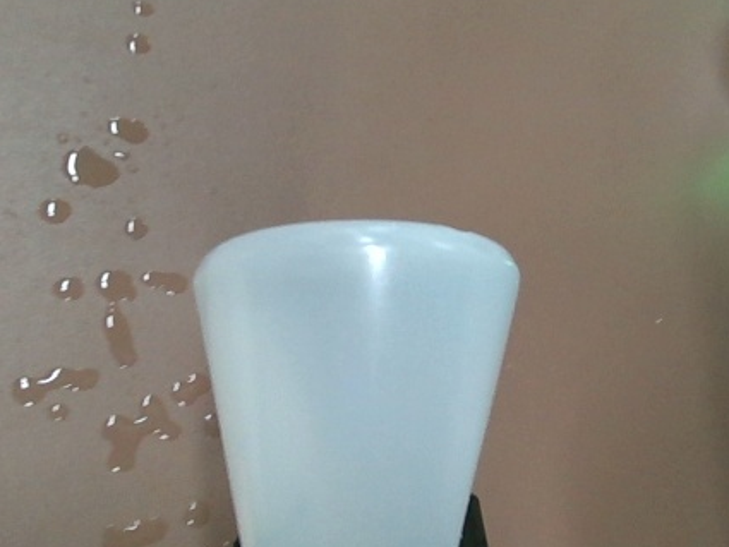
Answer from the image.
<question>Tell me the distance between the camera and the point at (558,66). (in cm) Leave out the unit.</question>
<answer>47.1</answer>
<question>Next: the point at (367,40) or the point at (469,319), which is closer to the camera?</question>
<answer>point at (469,319)</answer>
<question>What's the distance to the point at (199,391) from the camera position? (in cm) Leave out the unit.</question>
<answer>33.4</answer>
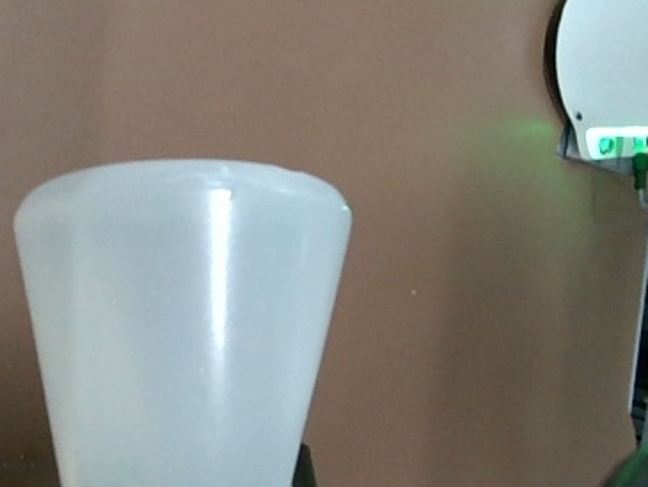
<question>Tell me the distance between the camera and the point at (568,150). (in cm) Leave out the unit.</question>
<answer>65.1</answer>
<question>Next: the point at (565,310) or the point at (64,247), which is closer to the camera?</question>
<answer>point at (64,247)</answer>
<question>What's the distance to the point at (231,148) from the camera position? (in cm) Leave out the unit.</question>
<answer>40.3</answer>
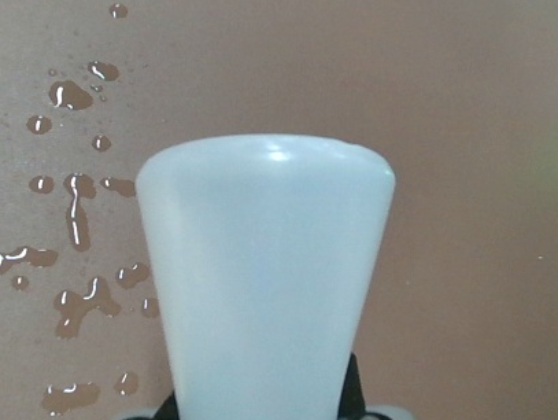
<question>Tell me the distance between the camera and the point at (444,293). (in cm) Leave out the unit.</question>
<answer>39.0</answer>
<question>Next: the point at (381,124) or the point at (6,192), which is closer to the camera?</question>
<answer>point at (6,192)</answer>
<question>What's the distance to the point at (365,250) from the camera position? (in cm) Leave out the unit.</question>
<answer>12.3</answer>
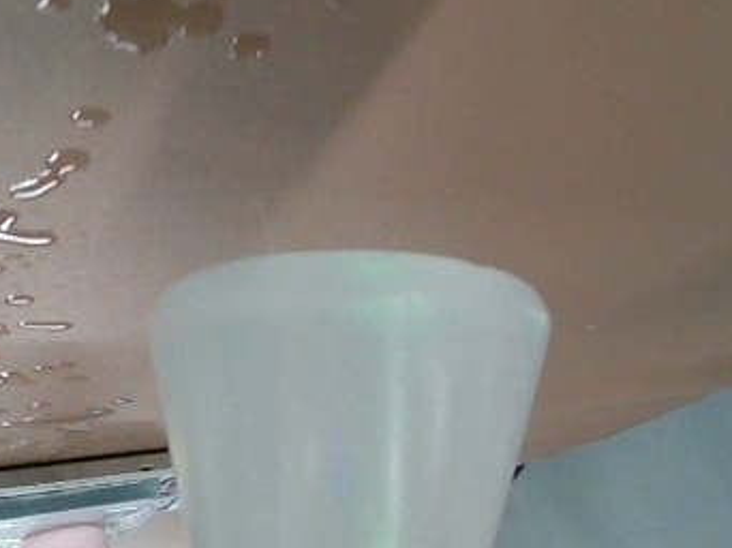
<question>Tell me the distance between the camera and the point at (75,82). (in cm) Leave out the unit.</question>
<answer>21.5</answer>
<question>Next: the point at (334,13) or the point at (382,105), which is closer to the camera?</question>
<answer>point at (334,13)</answer>
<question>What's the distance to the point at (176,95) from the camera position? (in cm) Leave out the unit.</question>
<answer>22.8</answer>
